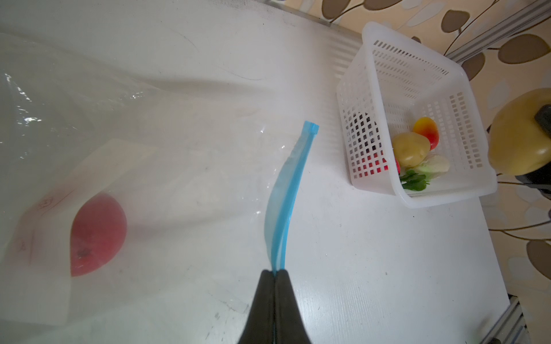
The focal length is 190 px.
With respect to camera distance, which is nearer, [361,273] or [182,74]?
[182,74]

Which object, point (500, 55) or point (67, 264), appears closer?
point (67, 264)

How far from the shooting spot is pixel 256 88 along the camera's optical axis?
0.986ft

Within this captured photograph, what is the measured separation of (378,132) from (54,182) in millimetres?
371

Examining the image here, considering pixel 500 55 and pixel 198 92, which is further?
pixel 500 55

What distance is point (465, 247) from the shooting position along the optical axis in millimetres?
492

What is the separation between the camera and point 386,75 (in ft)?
1.275

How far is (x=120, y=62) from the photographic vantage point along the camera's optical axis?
0.734 ft

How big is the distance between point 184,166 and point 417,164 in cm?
41.2

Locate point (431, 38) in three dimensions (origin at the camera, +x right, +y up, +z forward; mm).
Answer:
(459, 366, 560)

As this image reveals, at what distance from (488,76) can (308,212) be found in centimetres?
77.1

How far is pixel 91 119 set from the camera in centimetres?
20.1

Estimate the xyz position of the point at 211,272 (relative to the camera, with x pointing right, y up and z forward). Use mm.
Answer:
(-74, -110, 224)

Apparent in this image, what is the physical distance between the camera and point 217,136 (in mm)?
258

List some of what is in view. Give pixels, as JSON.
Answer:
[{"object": "zipper", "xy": [286, 191]}]

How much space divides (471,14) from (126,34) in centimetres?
77.9

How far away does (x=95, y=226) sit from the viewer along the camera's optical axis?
18.6cm

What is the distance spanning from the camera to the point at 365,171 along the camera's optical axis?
305 millimetres
